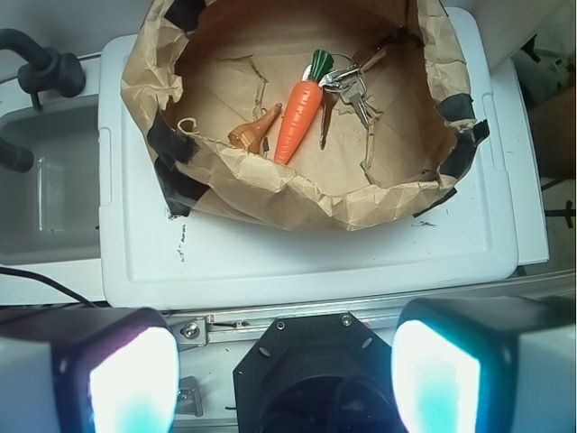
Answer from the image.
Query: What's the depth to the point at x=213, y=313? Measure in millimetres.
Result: 298 millimetres from the camera.
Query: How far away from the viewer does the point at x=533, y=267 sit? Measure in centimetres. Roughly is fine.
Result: 30 centimetres, roughly.
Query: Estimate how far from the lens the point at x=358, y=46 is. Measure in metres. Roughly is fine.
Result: Around 0.30 metres.
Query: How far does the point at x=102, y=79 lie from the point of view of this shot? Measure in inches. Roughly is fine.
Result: Somewhere near 13 inches.
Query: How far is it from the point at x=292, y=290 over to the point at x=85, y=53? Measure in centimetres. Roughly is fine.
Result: Around 37 centimetres, point to point.
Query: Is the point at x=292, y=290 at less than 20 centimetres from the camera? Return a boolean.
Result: False
